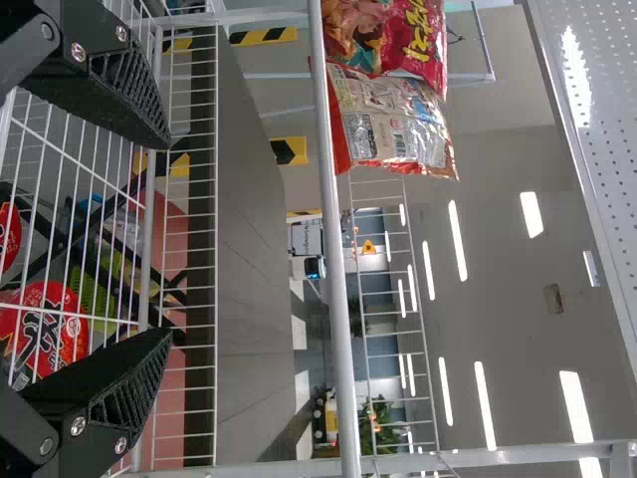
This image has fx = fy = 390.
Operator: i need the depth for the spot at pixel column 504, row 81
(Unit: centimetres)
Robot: 172.6cm
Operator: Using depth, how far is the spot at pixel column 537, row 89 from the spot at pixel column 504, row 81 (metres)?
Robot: 0.146m
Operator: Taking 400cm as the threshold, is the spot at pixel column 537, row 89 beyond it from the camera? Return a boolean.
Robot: false
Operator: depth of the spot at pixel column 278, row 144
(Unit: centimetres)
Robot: 177.1cm
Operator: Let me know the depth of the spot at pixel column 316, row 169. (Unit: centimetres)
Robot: 189.2cm
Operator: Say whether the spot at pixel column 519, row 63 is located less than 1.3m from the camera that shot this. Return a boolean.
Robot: false
